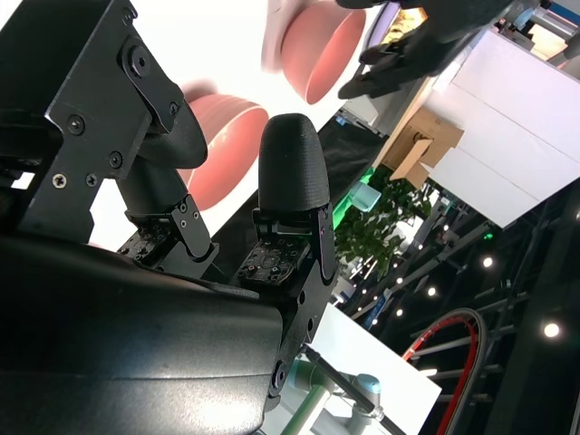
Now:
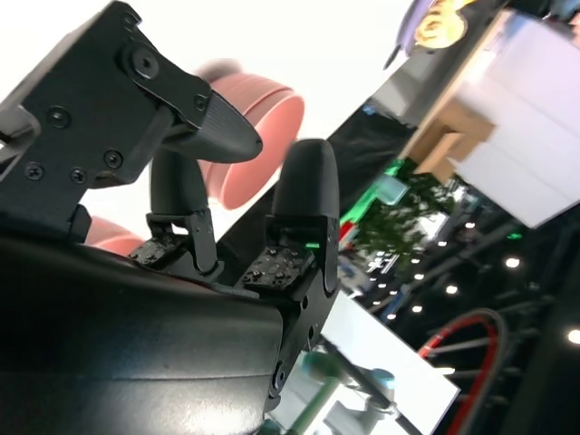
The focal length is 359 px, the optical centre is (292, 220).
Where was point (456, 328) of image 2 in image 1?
[437, 329]
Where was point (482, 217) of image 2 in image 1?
[458, 220]
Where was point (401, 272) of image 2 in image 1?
[383, 276]
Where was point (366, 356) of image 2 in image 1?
[350, 362]
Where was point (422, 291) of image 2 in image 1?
[404, 295]
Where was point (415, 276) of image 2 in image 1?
[397, 280]
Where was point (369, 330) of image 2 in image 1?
[352, 336]
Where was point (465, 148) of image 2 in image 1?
[436, 153]
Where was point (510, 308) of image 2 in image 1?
[489, 307]
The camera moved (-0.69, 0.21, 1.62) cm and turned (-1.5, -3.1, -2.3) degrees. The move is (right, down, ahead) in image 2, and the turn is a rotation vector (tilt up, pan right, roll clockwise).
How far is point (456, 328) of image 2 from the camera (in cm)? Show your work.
Match in image 1: (437, 329)
Lens distortion: small
Without the rotation = (437, 329) rotated by (1.5, 3.1, 2.3) degrees = (454, 327)
Shift in x = 454 − 456 = -2 px, too small to triangulate
Estimated depth ≈ 424.4 cm
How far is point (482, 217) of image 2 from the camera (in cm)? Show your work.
Match in image 1: (458, 220)
Lens distortion: small
Without the rotation = (458, 220) rotated by (1.5, 3.1, 2.3) degrees = (482, 218)
Shift in y = 218 − 217 = 1 px, too small to triangulate
Estimated depth ≈ 437.5 cm
